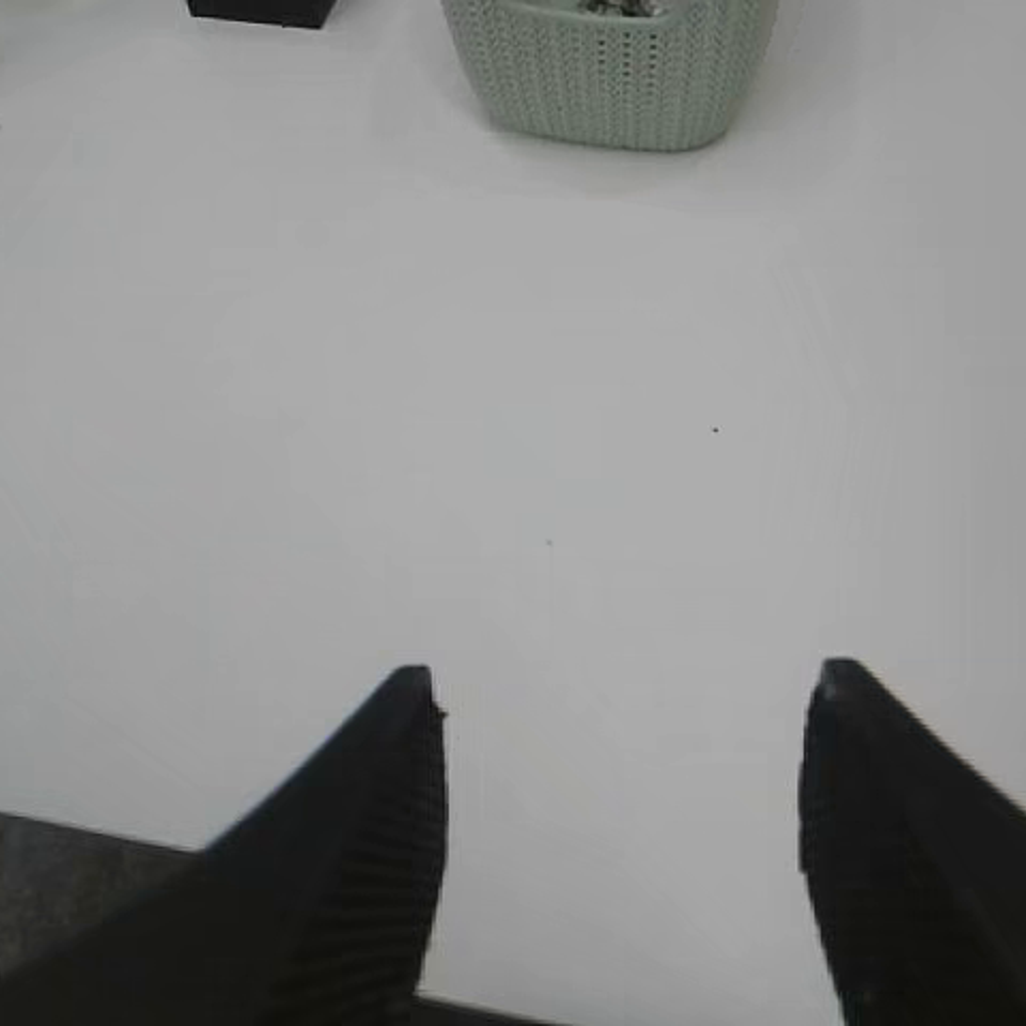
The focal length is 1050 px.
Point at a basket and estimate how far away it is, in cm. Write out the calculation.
Position in the image: (608, 84)
Edge pixels: (467, 76), (753, 76)
Apparent span = 753 − 467 = 286 px
Actual span ≈ 12.6 cm
Depth = focal length × actual span ÷ apparent span = 1050 × 12.6 ÷ 286 = 46.3 cm
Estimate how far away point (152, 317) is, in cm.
43.4
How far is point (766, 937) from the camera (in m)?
0.307
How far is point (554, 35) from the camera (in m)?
0.426
